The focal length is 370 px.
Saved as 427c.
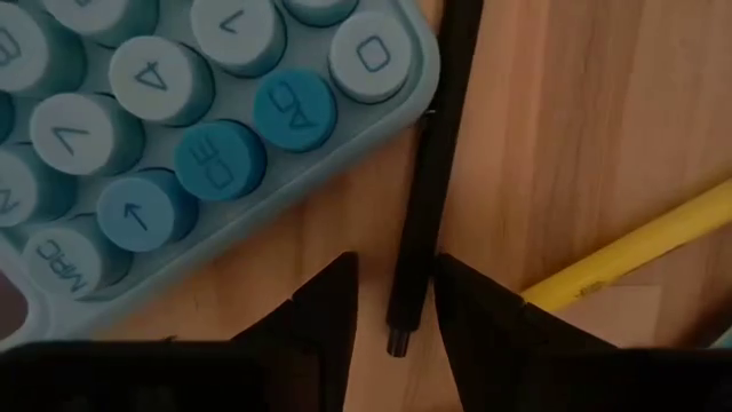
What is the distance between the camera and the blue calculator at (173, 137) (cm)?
7.4 cm.
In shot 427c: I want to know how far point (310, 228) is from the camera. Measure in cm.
9.9 cm.
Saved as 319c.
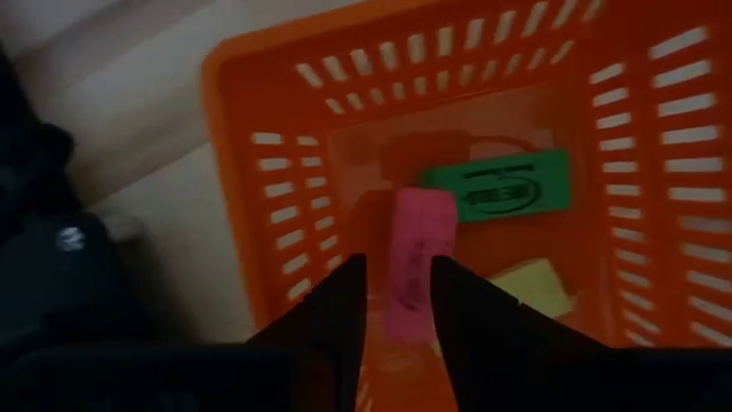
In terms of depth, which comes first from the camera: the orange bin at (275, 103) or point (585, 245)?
The orange bin at (275, 103).
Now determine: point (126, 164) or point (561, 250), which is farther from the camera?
Point (126, 164).
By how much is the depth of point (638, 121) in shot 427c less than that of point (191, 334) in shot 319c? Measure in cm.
5.7 cm.
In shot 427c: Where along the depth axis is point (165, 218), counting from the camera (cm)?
7.1 cm.
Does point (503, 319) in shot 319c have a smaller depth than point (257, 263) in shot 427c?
Yes.
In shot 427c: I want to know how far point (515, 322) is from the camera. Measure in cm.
6.5 cm.
